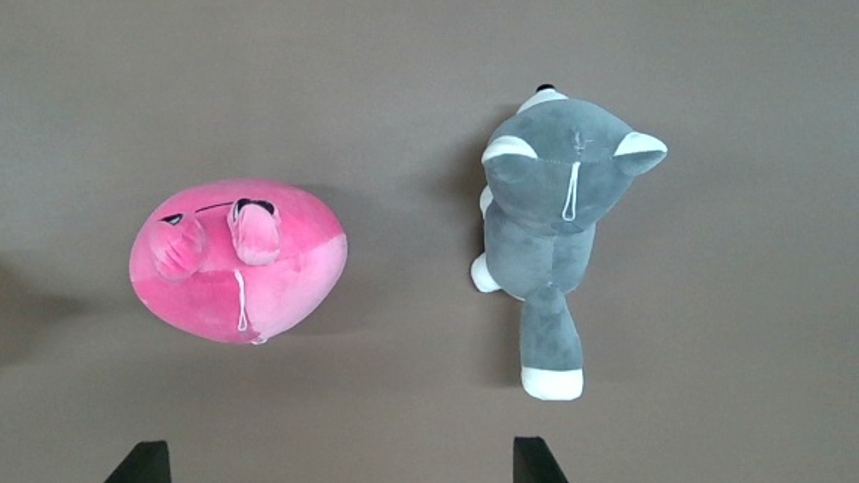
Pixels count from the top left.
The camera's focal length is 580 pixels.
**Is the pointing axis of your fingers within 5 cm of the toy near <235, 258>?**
no

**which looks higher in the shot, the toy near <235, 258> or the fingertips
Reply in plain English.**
The toy near <235, 258> is higher in the shot.

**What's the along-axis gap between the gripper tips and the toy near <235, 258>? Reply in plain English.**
Ignoring sideways offset, the toy near <235, 258> is ahead of the fingertips along the tool axis by 28.5 cm.

